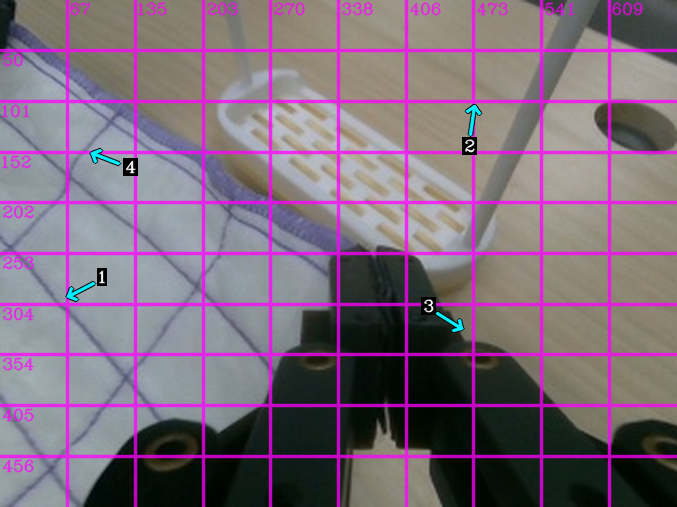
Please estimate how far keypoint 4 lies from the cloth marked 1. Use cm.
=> 6.9 cm
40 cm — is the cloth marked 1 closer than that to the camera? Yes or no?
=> Yes
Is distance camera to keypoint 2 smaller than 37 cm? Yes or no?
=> Yes
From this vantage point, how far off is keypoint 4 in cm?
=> 21.6 cm
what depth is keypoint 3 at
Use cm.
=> 21.1 cm
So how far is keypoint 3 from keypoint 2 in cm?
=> 15.7 cm
